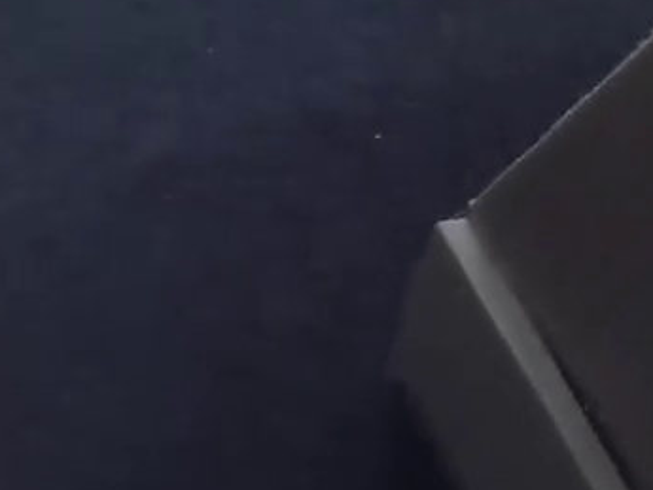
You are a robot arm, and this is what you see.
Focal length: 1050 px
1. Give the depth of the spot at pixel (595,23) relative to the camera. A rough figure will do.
32 centimeters
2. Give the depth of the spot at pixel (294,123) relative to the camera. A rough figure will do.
30 centimeters
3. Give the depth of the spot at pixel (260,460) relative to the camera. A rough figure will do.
26 centimeters
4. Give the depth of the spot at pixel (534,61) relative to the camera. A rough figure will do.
31 centimeters
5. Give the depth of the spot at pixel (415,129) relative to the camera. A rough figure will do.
30 centimeters
